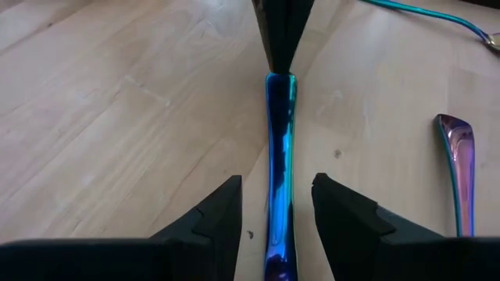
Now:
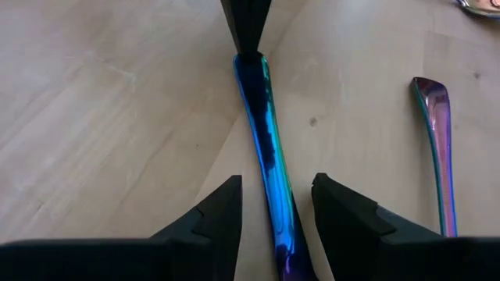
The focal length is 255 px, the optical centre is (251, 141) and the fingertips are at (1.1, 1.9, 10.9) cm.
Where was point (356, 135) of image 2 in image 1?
[380, 170]
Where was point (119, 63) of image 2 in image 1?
[154, 88]
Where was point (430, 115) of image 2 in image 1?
[453, 151]
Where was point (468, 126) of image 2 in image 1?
[495, 167]
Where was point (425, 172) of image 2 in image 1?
[447, 210]
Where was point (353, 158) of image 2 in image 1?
[376, 192]
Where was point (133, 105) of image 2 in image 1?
[166, 129]
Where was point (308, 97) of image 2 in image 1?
[334, 129]
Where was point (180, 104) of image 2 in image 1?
[211, 131]
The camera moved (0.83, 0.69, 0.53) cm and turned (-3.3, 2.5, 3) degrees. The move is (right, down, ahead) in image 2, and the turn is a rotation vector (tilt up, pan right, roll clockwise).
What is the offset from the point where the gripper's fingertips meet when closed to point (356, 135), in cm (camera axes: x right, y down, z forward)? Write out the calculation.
In image 1: (380, 170)
Lens distortion: small, but the shift is too small to rely on once the turn is undone
Depth by eye: about 13.0 cm
Right of the camera = (x - centre x) * depth / focal length = (356 - 251) * 13.0 / 255 = 5.4 cm
Down from the camera = (y - centre y) * depth / focal length = (135 - 141) * 13.0 / 255 = -0.3 cm
Offset = (right, down, depth) - fingertips = (5.4, -0.3, 13.0) - (1.1, 1.9, 10.9) = (4.3, -2.2, 2.1) cm
Would the fingertips close on that exact spot? no
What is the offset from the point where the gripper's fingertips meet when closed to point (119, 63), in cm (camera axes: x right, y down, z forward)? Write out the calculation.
In image 1: (154, 88)
Lens distortion: small, but the shift is too small to rely on once the turn is undone
Depth by eye: about 14.7 cm
Right of the camera = (x - centre x) * depth / focal length = (119 - 251) * 14.7 / 255 = -7.6 cm
Down from the camera = (y - centre y) * depth / focal length = (63 - 141) * 14.7 / 255 = -4.5 cm
Offset = (right, down, depth) - fingertips = (-7.6, -4.5, 14.7) - (1.1, 1.9, 10.9) = (-8.7, -6.4, 3.8) cm
Would the fingertips close on that exact spot? no
